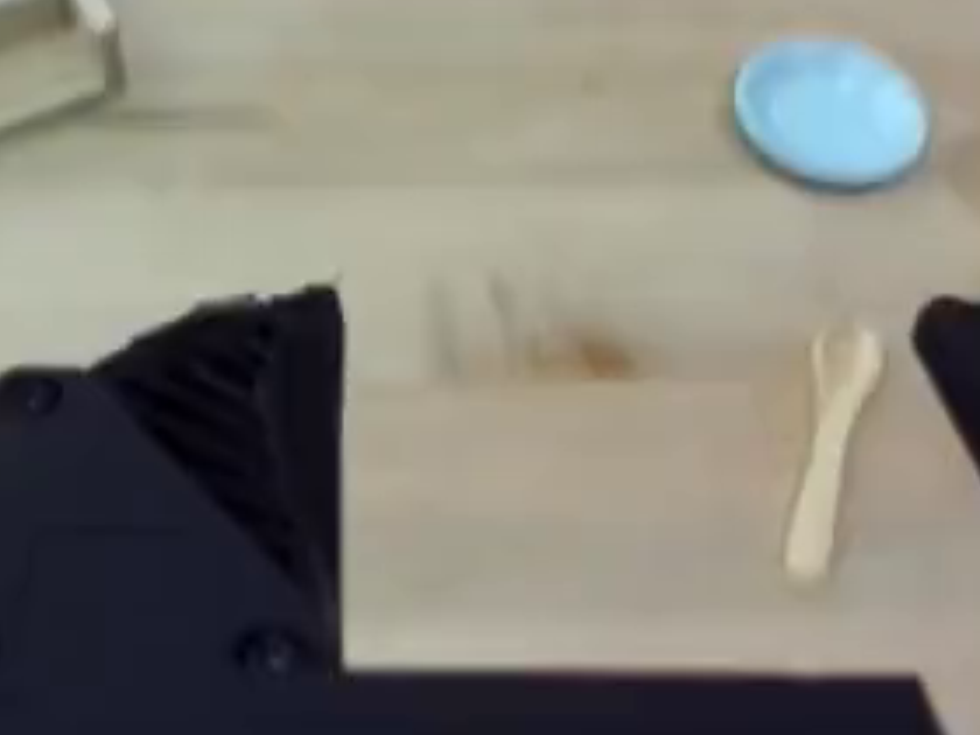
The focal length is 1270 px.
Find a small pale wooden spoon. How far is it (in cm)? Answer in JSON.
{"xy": [841, 351], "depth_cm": 47.5}
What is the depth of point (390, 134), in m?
0.533
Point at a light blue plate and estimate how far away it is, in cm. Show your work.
Pixel: (827, 106)
Opposite edges: (736, 113), (925, 113)
Apparent size = 925 − 736 = 189 px
Real size ≈ 8.0 cm
Distance from the camera = focal length × real size / apparent size = 1270 × 8.0 / 189 = 53.8 cm
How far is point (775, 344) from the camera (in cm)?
47.7
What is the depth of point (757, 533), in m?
0.432
